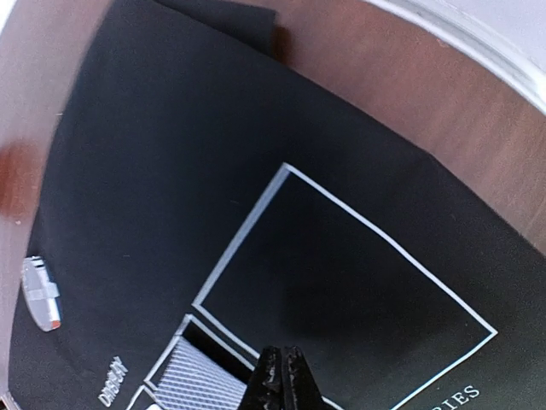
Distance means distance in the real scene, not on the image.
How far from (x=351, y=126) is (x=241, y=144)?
3.9cm

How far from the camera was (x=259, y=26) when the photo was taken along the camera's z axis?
10.1 centimetres

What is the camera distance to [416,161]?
85 millimetres

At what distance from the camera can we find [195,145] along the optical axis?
0.353 ft

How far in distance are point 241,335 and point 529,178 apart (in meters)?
0.131

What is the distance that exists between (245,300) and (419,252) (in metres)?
0.066

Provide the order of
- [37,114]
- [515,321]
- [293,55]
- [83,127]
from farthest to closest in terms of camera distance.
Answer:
[37,114]
[83,127]
[293,55]
[515,321]

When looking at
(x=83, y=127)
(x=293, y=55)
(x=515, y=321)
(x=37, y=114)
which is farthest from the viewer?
(x=37, y=114)

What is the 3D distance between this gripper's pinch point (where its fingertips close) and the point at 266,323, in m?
0.017

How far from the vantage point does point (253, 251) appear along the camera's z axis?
10.5cm

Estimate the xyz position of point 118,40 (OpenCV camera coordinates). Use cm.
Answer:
(-8.1, -8.2, 11.6)

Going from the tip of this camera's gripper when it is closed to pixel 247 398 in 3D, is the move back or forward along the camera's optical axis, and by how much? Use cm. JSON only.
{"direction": "back", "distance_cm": 3.2}

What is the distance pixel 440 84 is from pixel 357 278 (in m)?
0.078

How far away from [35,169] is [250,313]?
0.207 meters

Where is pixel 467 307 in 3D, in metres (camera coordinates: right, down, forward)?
(0.065, 0.036, 0.080)

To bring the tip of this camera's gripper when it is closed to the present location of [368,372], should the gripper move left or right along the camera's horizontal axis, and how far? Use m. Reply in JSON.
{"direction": "right", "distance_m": 0.034}

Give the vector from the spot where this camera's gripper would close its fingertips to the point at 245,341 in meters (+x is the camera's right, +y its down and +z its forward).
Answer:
(-0.015, 0.002, 0.018)

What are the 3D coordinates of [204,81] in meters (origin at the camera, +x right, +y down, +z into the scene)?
(-0.028, -0.047, 0.104)

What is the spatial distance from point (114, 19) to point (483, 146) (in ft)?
0.596

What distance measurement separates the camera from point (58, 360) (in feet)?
0.566

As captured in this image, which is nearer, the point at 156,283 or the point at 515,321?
the point at 515,321

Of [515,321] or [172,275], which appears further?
[172,275]

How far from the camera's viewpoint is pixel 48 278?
16.0cm

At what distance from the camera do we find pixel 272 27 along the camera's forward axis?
0.329ft

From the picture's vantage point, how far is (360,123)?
9.0 centimetres

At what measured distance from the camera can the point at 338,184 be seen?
0.093 metres
